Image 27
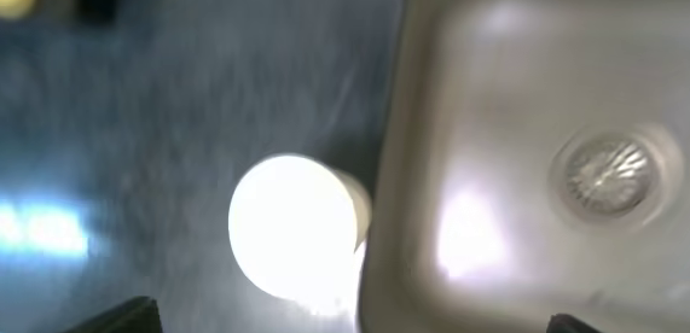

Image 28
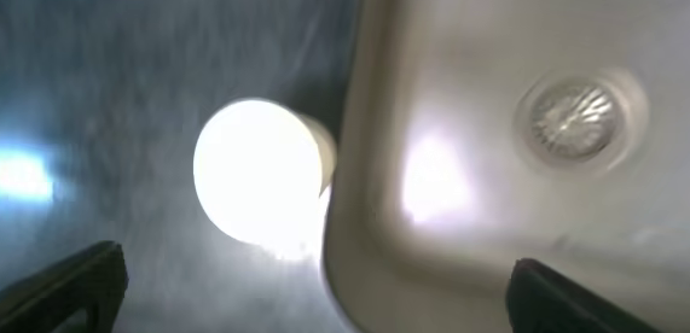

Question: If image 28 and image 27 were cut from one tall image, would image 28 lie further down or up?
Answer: down

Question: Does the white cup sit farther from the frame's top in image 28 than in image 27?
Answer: no

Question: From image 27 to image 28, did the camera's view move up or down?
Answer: down

